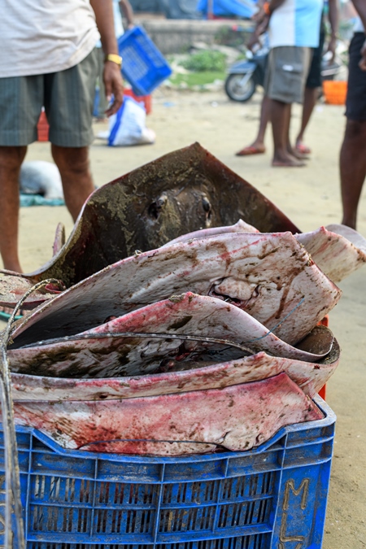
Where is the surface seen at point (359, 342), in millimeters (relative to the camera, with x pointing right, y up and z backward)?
(770, -295, -2748)

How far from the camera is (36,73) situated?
8.88 ft

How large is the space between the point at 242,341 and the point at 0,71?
1.83 meters

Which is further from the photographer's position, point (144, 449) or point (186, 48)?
point (186, 48)

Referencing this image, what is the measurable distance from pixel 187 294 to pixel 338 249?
576 mm

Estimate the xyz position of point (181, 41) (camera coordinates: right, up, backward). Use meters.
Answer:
(-0.04, 6.85, -18.52)

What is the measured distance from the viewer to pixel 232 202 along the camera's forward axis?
215 cm

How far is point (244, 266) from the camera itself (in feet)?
4.60

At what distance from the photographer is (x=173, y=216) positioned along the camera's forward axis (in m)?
2.11

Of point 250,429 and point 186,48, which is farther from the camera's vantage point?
point 186,48

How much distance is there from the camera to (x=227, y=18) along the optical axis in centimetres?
2228

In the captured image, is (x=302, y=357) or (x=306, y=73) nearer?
(x=302, y=357)

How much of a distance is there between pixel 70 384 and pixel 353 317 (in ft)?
6.70

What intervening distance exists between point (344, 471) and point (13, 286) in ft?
3.69

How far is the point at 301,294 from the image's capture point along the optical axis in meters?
1.47

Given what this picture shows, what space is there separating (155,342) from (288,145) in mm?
5531

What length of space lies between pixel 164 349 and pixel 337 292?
43cm

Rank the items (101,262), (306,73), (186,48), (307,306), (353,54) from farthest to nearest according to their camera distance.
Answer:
(186,48)
(306,73)
(353,54)
(101,262)
(307,306)

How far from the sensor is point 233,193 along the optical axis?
84.7 inches

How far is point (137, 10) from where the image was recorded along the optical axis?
71.4 ft

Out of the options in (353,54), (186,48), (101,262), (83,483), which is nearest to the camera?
(83,483)

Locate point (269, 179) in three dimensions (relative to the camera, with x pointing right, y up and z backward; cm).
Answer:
(79, 87, -574)

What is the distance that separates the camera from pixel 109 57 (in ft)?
10.4
